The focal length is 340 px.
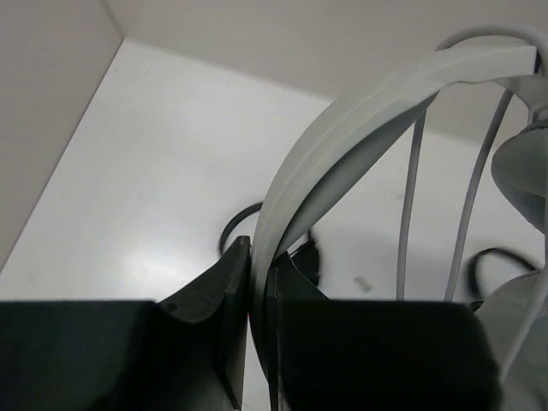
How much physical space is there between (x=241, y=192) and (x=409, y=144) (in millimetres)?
316

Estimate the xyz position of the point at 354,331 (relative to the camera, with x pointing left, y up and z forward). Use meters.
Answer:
(-0.008, -0.012, 0.033)

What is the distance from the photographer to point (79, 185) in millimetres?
553

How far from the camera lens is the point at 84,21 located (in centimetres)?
52.9

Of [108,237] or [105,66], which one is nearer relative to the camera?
[108,237]

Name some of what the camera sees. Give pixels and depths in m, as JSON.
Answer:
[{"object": "headband", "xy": [343, 137], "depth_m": 0.093}]

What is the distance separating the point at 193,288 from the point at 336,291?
47.3cm

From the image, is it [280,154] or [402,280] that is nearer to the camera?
[402,280]

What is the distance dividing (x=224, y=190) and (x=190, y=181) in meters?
0.060

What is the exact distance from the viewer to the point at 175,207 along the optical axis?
1.812 feet

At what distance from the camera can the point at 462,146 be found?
61.0 centimetres

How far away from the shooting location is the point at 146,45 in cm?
63.2

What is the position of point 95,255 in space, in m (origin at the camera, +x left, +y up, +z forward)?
(0.281, -0.074, 0.525)

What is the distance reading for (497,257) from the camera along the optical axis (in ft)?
1.819

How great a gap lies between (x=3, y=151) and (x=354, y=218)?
0.526 m

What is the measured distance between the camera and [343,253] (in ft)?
1.797

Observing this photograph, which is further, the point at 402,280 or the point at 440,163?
the point at 440,163

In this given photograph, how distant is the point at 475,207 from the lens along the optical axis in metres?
0.580
